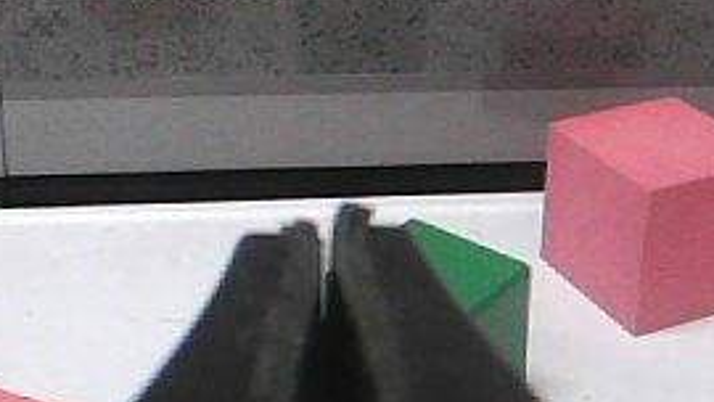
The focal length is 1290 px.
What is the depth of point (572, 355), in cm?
46.0
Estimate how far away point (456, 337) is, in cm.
9.7
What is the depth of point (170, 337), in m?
0.471
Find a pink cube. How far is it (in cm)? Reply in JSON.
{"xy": [665, 197], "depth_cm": 45.3}
